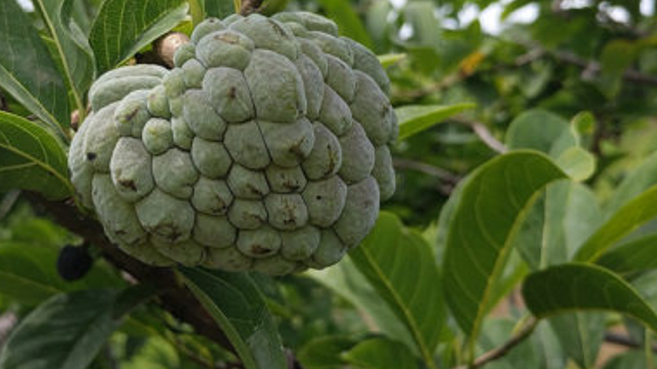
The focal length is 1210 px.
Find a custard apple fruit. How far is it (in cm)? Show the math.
Location: (240, 148)
Endpoints: (73, 182), (396, 116)
Size in pixels = sqrt((396 - 73)**2 + (182 - 116)**2) = 330 px
Real size ~ 8.9 cm
Depth = focal length * real size / size in pixels = 1210 * 8.9 / 330 = 32.6 cm
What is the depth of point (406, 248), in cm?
49.0
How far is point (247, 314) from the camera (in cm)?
35.7
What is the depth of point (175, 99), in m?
0.328
